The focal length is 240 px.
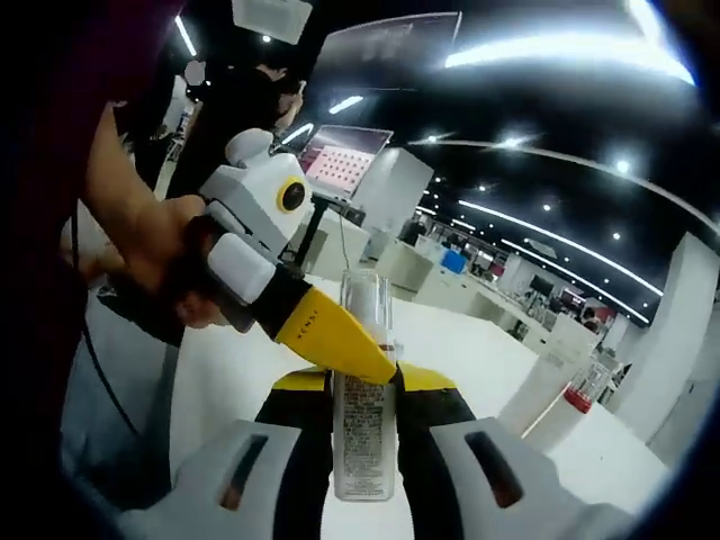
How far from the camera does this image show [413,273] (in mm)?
3762

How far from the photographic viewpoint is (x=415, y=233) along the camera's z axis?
3899 mm

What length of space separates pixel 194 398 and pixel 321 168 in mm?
713

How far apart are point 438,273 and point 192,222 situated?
311.6 centimetres

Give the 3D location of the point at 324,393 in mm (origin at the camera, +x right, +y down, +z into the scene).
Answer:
(-16, 50, 82)

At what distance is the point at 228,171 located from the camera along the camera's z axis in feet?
0.449

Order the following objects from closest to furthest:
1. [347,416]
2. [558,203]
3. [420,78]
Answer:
[347,416] → [420,78] → [558,203]

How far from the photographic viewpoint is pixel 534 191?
10.888 ft

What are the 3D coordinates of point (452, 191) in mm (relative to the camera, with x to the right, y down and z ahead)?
(2104, -1737, 5229)

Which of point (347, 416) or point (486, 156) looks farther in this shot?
point (486, 156)

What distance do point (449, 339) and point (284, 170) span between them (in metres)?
0.535

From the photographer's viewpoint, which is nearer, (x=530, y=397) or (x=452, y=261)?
(x=530, y=397)

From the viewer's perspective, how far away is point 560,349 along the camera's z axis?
0.171 meters

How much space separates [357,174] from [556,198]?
13.670ft

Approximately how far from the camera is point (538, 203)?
11.660 ft

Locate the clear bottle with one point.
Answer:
[365, 439]

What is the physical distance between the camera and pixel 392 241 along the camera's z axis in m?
3.911

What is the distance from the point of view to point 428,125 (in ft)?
11.304
